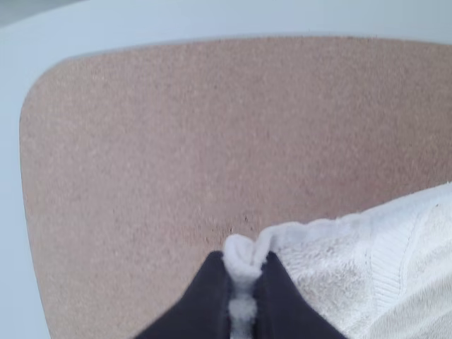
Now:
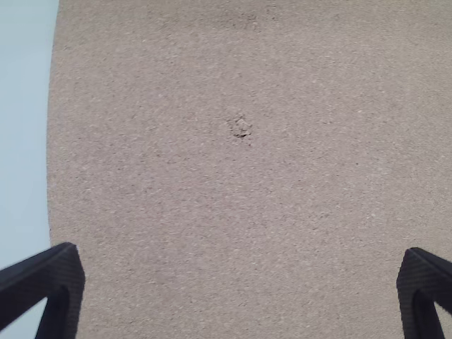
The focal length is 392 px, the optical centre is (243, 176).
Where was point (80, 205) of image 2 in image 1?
out of view
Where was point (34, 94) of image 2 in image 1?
[26, 289]
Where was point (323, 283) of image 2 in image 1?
out of view
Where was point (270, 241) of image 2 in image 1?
out of view
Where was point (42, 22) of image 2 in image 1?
[11, 213]
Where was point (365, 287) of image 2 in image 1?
out of view
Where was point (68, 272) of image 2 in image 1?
on the gripper
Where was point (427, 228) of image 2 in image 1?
out of view
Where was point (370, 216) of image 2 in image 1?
out of view
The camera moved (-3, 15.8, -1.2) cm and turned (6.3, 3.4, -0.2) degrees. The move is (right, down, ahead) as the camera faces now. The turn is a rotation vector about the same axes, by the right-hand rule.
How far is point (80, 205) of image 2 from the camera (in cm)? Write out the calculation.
Match in image 1: out of view, so can't triangulate
Estimated depth ≈ 21.1 cm
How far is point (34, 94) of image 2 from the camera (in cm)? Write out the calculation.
Match in image 1: (26, 289)
Lens distortion: too large to triangulate
Estimated depth ≈ 21.5 cm
